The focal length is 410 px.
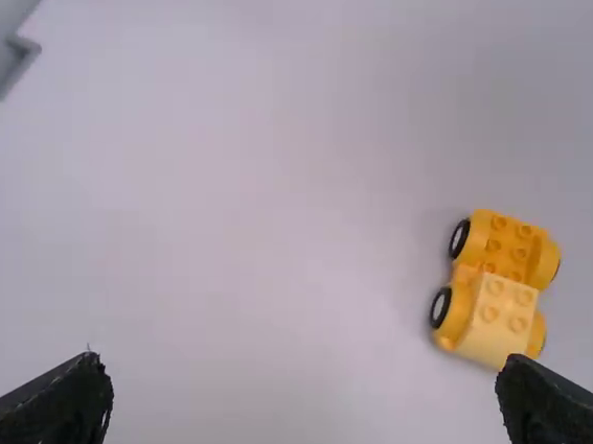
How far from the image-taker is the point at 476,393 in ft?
0.813

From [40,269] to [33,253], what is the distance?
0.044 ft

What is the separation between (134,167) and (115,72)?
91mm

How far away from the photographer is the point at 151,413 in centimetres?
24.9

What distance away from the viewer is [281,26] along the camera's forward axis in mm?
345

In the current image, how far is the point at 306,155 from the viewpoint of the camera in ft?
1.000

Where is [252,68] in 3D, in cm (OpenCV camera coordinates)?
(-3.6, -12.4, 33.2)

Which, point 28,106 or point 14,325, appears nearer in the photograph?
point 14,325

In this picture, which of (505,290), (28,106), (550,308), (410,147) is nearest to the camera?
(505,290)

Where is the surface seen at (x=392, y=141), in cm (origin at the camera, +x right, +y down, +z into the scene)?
(7.2, -6.0, 30.6)

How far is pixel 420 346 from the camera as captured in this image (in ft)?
0.846

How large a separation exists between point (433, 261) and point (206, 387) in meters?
0.169

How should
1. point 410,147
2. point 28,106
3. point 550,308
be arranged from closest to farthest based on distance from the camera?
point 550,308 < point 410,147 < point 28,106

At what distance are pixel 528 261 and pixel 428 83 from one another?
0.516 ft

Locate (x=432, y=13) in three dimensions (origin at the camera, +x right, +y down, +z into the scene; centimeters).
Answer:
(11.5, -17.7, 34.5)

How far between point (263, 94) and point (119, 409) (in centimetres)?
24.4

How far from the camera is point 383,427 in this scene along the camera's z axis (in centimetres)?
24.3

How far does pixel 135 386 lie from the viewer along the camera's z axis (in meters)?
0.255

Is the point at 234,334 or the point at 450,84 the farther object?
the point at 450,84

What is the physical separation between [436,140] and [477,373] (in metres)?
0.165

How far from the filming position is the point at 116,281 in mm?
278

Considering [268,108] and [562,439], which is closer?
[562,439]

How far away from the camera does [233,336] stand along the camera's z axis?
0.263 m
